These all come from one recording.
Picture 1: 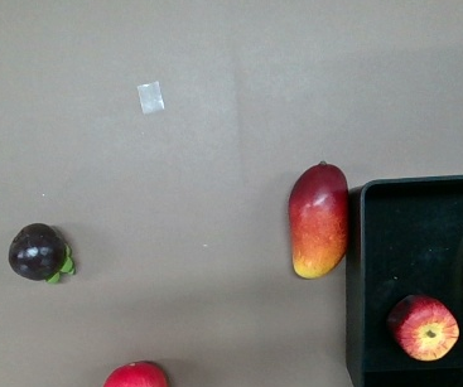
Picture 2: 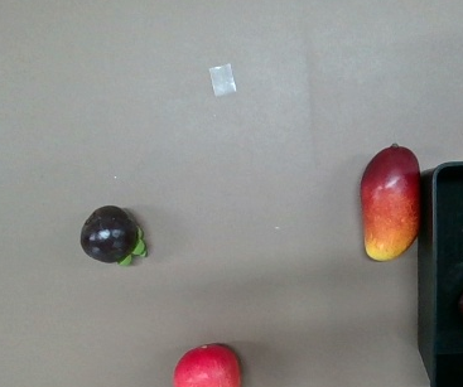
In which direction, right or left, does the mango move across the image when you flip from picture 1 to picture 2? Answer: Right
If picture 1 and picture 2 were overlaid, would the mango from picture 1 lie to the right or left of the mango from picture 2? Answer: Left
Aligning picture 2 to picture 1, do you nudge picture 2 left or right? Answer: Left
